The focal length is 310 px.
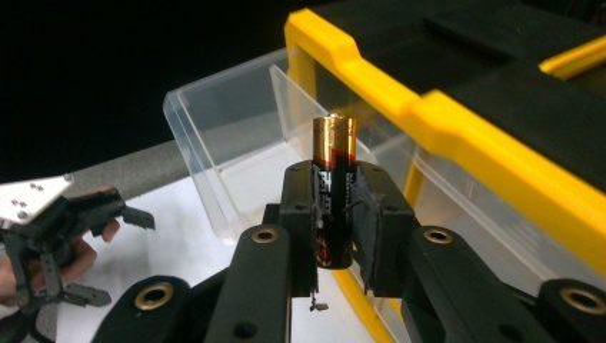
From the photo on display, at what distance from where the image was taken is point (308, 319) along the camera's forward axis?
37.7 centimetres

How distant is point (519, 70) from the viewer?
0.141 metres

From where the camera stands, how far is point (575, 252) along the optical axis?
0.097 m

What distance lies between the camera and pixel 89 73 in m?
1.117

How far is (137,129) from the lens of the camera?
1349mm

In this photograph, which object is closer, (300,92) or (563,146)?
(563,146)

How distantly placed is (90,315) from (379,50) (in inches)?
18.46

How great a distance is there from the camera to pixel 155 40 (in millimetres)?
1145

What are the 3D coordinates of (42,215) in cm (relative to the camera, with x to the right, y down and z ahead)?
(-26.2, 4.4, 31.0)

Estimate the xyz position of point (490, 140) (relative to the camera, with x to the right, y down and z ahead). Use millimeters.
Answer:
(69, -11, 113)

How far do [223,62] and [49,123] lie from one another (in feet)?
2.301

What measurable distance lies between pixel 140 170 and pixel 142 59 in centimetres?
52.0

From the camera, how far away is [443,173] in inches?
5.55

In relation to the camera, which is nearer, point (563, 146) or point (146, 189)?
point (563, 146)

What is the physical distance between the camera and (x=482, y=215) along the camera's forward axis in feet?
0.398

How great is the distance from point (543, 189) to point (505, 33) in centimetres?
11.1

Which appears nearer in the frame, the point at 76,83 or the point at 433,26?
the point at 433,26
